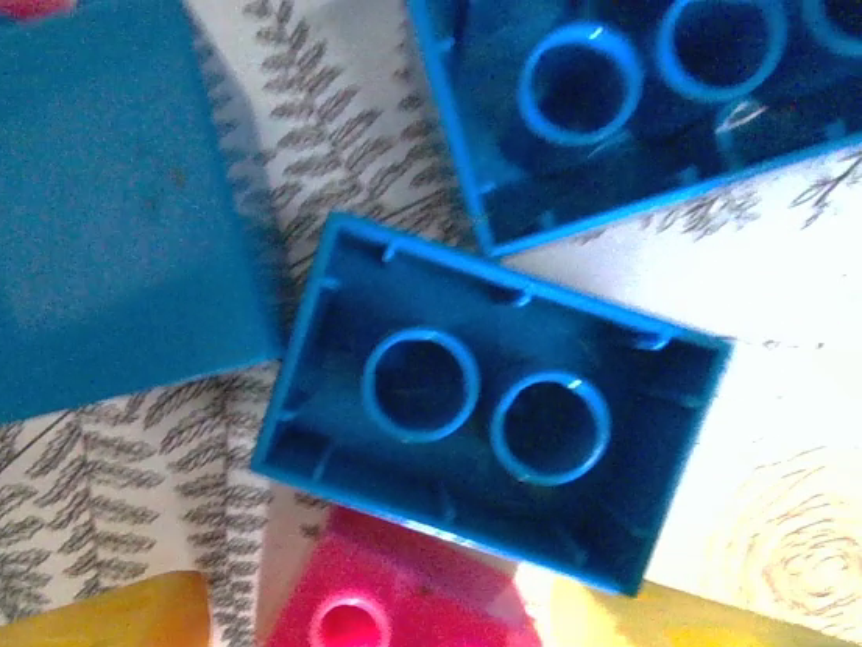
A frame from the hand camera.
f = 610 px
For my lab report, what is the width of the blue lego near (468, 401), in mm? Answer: 31 mm, roughly.
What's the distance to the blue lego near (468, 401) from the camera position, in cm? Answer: Looks like 7.1 cm.
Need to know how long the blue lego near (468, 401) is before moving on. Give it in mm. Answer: Roughly 46 mm at its longest.
